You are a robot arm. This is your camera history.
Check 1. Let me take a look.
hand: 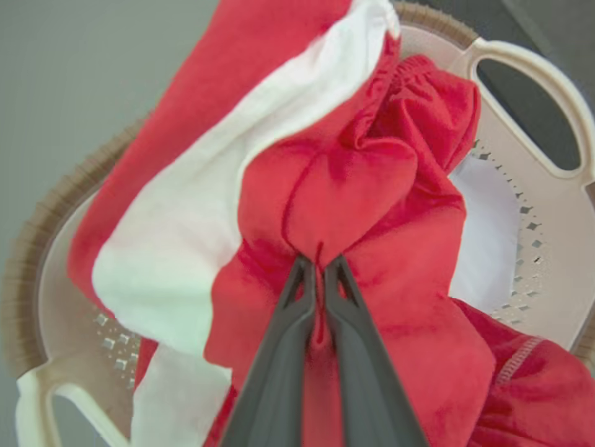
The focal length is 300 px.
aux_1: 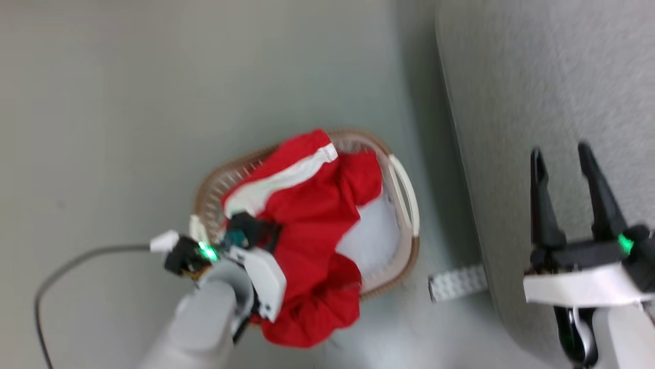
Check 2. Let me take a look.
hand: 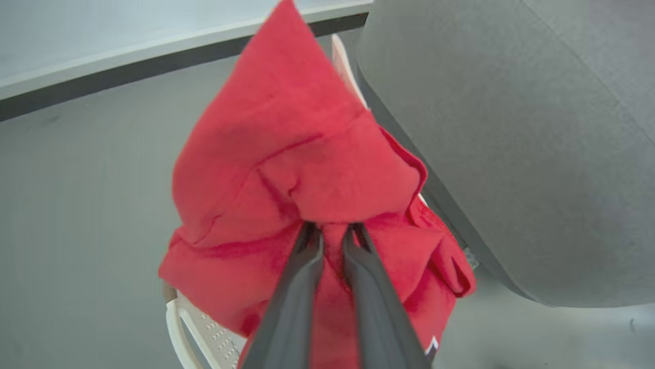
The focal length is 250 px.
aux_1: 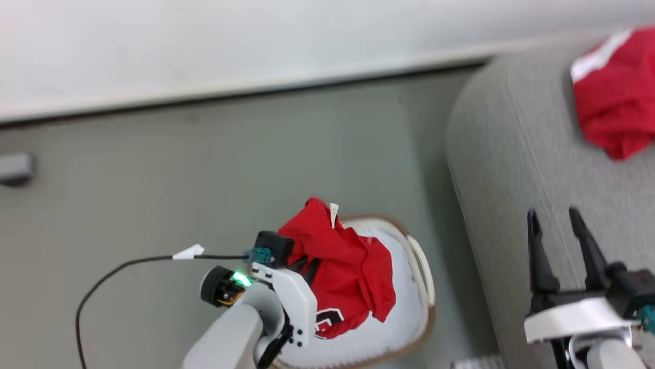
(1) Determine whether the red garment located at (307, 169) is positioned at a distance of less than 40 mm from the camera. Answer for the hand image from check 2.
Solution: Nope.
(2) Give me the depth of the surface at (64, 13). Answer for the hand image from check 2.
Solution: 346 mm.
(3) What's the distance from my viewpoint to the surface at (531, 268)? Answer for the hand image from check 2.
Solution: 339 mm.
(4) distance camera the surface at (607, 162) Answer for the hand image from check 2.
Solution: 250 mm.
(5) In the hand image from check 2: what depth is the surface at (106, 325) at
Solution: 341 mm.
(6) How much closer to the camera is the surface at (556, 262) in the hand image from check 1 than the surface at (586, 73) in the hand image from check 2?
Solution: 64 mm.
